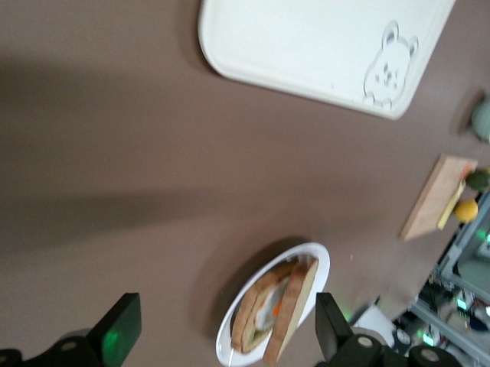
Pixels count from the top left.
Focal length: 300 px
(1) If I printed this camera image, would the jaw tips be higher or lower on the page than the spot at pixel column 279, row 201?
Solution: lower
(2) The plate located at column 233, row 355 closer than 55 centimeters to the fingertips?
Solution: yep
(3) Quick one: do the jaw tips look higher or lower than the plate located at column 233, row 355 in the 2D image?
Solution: higher
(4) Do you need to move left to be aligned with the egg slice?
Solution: nope
